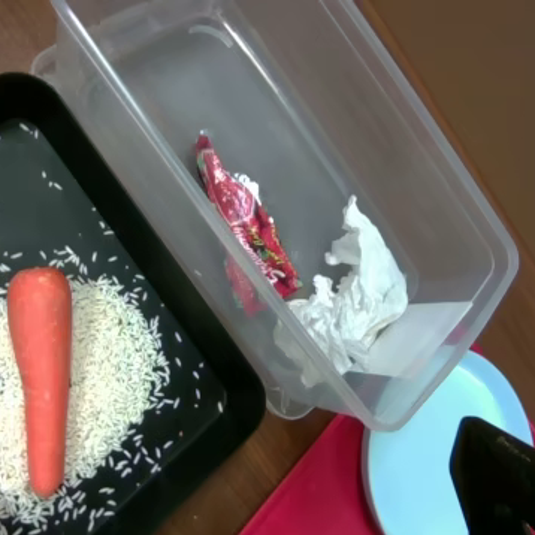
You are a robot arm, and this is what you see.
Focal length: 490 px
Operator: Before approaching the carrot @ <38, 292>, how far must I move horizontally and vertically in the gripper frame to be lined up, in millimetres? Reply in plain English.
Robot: The sideways and vertical offset from the gripper's axis to the carrot @ <38, 292> is 103 millimetres left and 60 millimetres down.
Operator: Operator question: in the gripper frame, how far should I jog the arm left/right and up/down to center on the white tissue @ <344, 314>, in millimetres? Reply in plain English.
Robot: Aligning the claw with the white tissue @ <344, 314> in the gripper frame takes 85 millimetres right and 102 millimetres down.
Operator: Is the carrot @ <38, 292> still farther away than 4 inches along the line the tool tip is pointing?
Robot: yes
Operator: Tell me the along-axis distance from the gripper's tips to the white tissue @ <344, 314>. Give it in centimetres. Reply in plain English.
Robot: The white tissue @ <344, 314> lies ahead of the gripper tips, along the gripper axis, by 21.6 centimetres.
